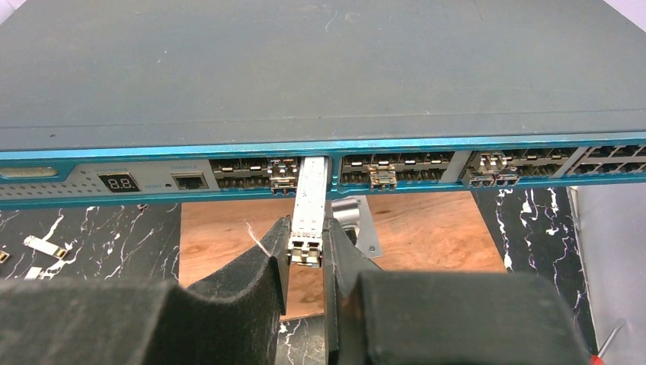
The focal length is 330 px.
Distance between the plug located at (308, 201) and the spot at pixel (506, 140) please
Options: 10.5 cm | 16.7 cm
10.5 cm

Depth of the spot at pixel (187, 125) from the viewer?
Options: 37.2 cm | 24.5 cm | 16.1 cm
16.1 cm

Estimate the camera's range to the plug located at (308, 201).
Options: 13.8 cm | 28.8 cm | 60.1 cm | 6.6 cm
13.8 cm

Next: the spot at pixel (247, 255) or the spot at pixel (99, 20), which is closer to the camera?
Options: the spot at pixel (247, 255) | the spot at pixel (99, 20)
the spot at pixel (247, 255)

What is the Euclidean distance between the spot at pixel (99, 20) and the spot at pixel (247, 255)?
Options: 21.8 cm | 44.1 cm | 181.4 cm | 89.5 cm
21.8 cm

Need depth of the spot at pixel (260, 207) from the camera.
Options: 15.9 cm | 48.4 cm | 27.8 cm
48.4 cm

